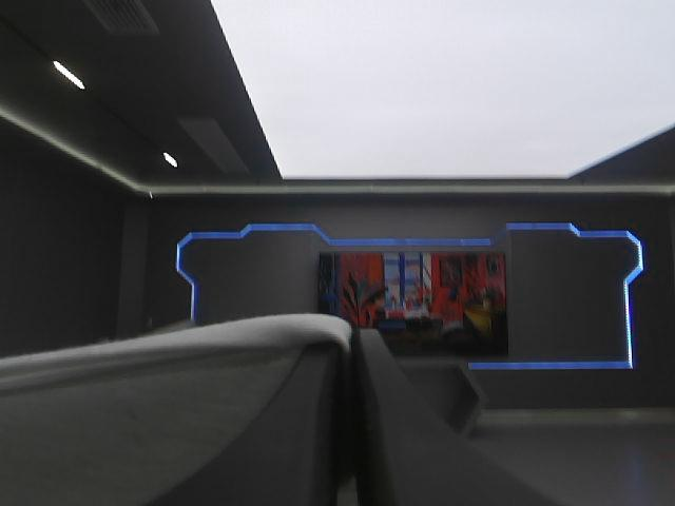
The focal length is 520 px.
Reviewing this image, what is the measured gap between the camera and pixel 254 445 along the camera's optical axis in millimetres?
74

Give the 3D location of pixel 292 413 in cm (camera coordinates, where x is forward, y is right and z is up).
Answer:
(8.2, -0.7, -2.9)

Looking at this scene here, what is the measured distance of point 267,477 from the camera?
2.56 inches

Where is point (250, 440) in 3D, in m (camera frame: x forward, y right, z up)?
(0.075, -0.012, -0.030)

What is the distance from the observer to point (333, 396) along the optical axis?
3.69 inches

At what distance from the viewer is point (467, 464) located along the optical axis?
0.068m

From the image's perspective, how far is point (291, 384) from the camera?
9.2cm

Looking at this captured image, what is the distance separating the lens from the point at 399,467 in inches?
2.64

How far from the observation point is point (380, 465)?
6.9 cm

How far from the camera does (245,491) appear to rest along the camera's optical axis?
61mm

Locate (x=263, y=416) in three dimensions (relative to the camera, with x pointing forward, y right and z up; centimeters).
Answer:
(8.2, -1.1, -2.9)

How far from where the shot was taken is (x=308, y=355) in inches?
4.04
